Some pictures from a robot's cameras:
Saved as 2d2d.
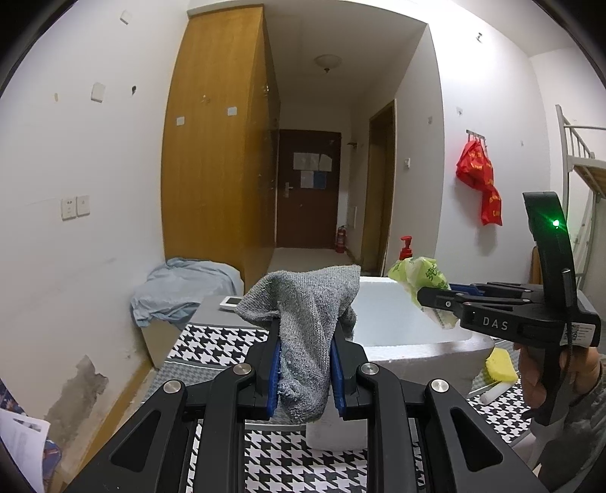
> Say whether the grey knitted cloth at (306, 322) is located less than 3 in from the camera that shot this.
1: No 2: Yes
1: No
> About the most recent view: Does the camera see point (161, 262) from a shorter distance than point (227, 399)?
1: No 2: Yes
1: No
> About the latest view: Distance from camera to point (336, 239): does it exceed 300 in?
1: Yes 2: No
2: No
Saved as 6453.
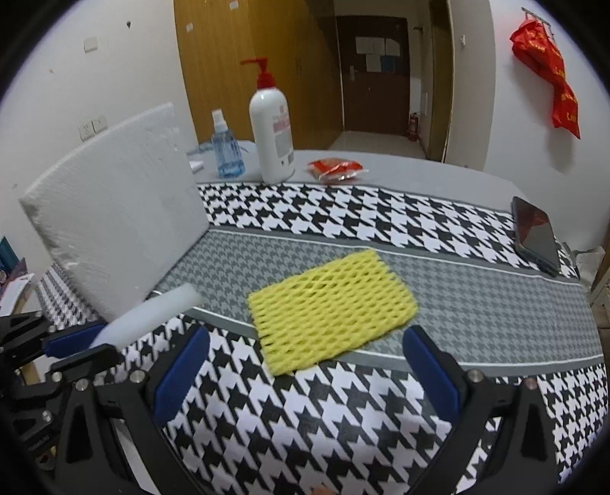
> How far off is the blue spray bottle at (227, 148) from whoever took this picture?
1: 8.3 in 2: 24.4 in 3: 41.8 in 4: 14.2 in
4: 14.2 in
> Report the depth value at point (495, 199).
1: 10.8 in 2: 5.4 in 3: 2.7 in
1: 10.8 in
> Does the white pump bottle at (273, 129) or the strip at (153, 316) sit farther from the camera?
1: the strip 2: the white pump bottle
2: the white pump bottle
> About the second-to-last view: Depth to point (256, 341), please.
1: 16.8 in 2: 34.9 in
1: 16.8 in
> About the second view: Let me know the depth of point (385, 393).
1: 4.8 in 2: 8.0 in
1: 4.8 in
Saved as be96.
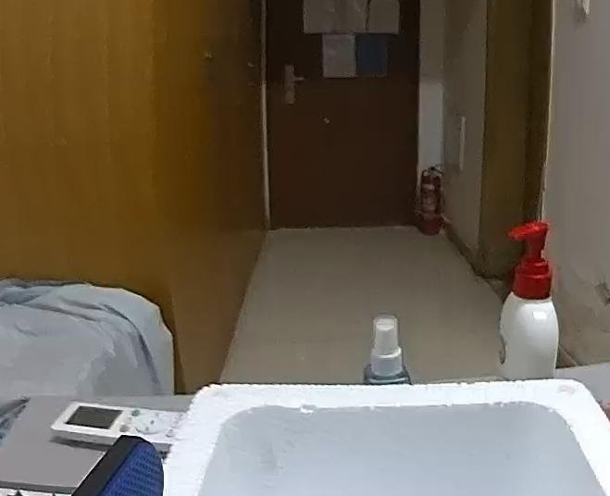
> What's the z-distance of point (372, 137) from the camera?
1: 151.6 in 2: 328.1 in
1: 151.6 in
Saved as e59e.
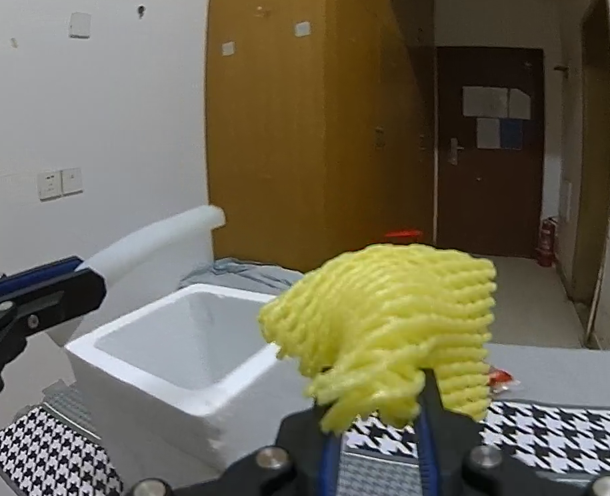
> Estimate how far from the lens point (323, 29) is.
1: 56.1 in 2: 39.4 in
1: 56.1 in
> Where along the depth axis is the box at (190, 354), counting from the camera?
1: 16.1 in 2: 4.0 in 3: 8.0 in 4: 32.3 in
1: 16.1 in
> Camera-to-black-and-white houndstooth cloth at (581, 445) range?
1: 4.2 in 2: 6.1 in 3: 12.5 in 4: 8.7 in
3: 12.5 in
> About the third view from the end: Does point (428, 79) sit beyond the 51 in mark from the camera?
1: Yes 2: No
1: Yes
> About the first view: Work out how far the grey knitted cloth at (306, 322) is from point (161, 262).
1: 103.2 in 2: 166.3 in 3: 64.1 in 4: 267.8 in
3: 64.1 in
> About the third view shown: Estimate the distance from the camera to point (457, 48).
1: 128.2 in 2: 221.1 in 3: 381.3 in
1: 128.2 in
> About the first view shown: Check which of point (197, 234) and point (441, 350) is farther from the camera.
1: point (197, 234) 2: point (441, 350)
1: point (197, 234)
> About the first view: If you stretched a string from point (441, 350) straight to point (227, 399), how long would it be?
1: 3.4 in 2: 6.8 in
2: 6.8 in
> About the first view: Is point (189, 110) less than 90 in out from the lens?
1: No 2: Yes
2: Yes
